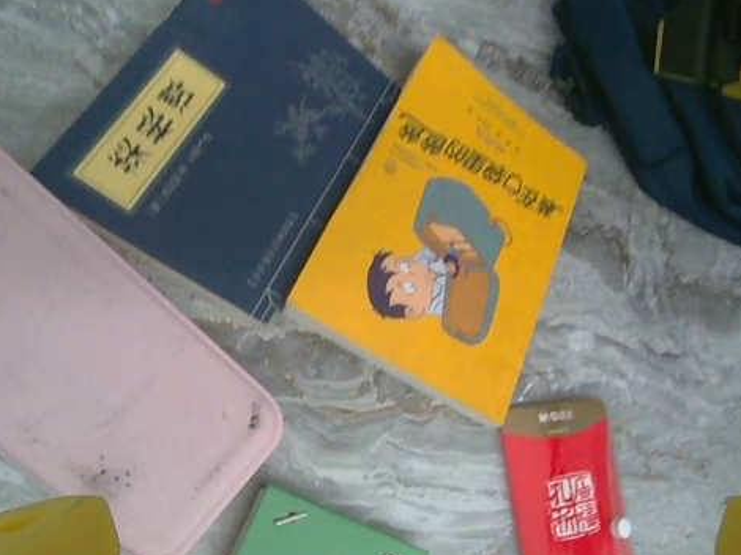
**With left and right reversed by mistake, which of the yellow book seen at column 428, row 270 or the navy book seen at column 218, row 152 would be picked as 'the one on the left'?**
the yellow book

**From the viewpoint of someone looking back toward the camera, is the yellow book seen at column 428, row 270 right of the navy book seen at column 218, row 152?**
no

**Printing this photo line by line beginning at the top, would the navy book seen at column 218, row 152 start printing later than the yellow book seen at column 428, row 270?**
no

